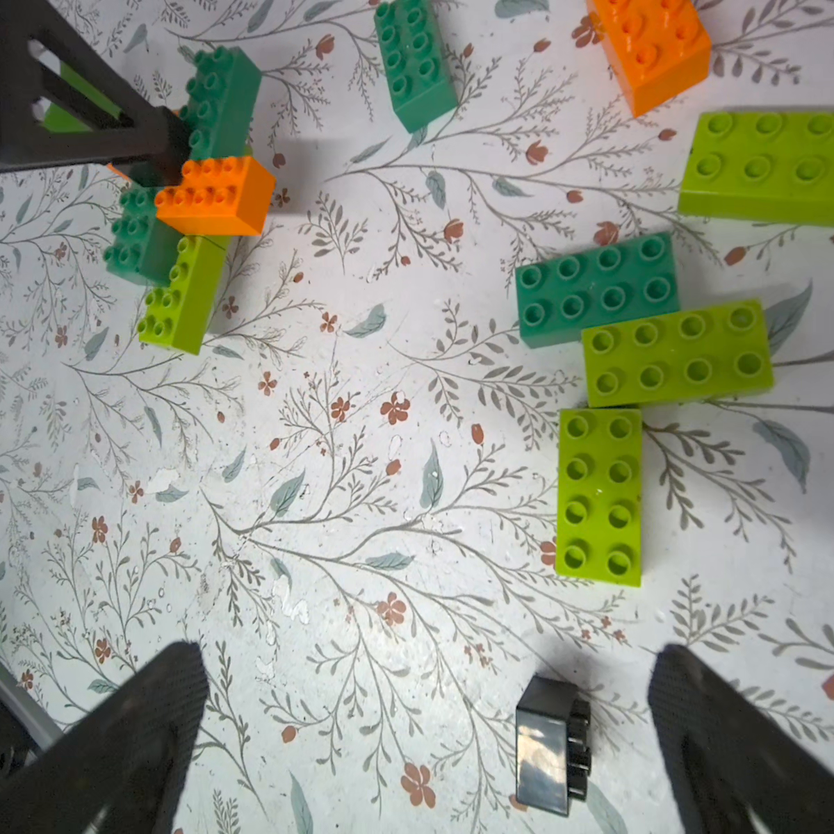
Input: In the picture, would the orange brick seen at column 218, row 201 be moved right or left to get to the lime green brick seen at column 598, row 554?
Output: right
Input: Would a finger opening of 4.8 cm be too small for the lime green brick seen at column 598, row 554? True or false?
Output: false
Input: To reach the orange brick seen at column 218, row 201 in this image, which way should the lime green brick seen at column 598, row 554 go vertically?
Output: up
